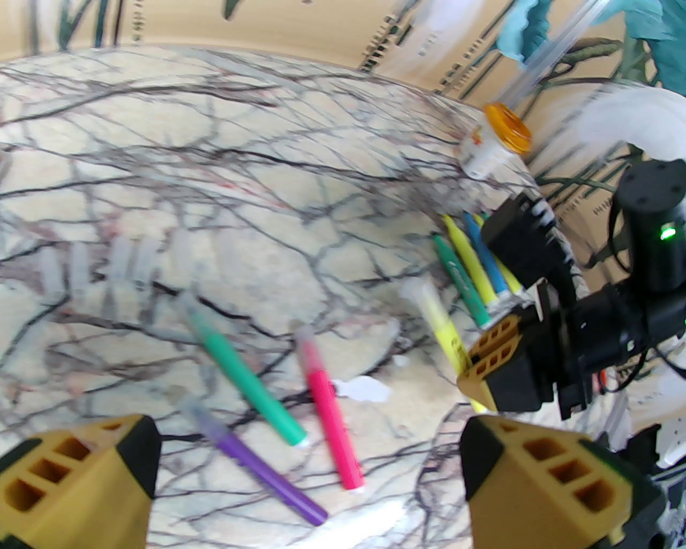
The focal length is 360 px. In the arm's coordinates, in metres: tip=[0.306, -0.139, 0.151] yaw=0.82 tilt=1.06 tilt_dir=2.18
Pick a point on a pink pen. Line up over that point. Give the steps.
Pink pen: pixel (322, 390)
Where the gripper would land: (217, 441)
Error right in the picture ≈ 0.073 m
Error up in the picture ≈ 0.041 m
Picture right, in the arm's axes = (cos(yaw), sin(yaw)) = (cos(0.82), sin(0.82)) = (0.682, 0.731)
Picture up, in the arm's axes = (-sin(yaw), cos(yaw)) = (-0.731, 0.682)
Move = error right · picture right + error up · picture up = 0.073 · (0.682, 0.731) + 0.041 · (-0.731, 0.682) = (0.020, 0.081) m
Target = tip + move = (0.306, -0.139) + (0.020, 0.081) = (0.326, -0.058) m
Distance to move = √(0.020² + 0.081²) = 0.083 m
Already lined up (within 0.02 m)? 0.083 ≥ 0.02, so no
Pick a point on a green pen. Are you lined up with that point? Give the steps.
Green pen: pixel (215, 343)
Where the gripper would land: (217, 441)
Error right in the picture ≈ -0.005 m
Error up in the picture ≈ 0.065 m
Picture right, in the arm's axes = (cos(yaw), sin(yaw)) = (cos(0.82), sin(0.82)) = (0.682, 0.731)
Picture up, in the arm's axes = (-sin(yaw), cos(yaw)) = (-0.731, 0.682)
Move = error right · picture right + error up · picture up = -0.005 · (0.682, 0.731) + 0.065 · (-0.731, 0.682) = (-0.051, 0.041) m
Target = tip + move = (0.306, -0.139) + (-0.051, 0.041) = (0.255, -0.098) m
Distance to move = √((-0.051)² + 0.041²) = 0.065 m
Lined up (within 0.02 m)? 0.065 ≥ 0.02, so no
